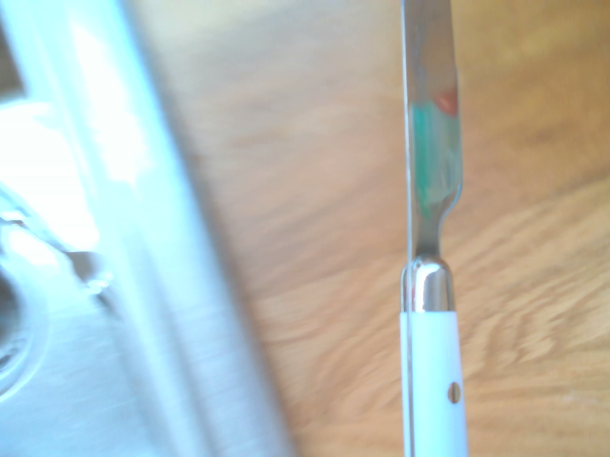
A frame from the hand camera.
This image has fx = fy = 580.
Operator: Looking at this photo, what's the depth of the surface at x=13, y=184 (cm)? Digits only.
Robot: 23.5
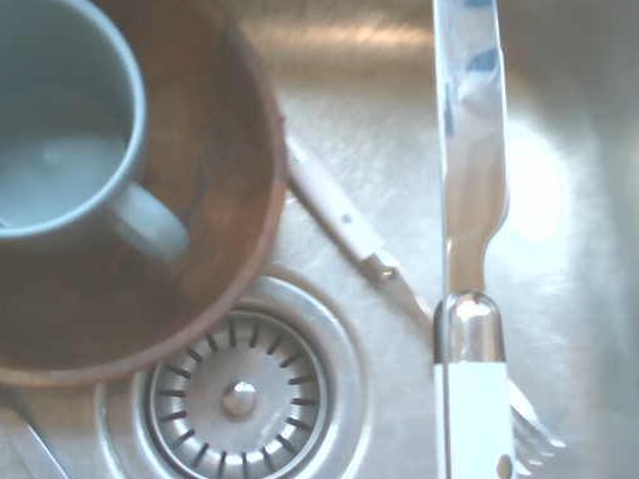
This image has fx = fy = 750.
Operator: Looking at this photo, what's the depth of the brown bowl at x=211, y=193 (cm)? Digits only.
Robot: 33.1
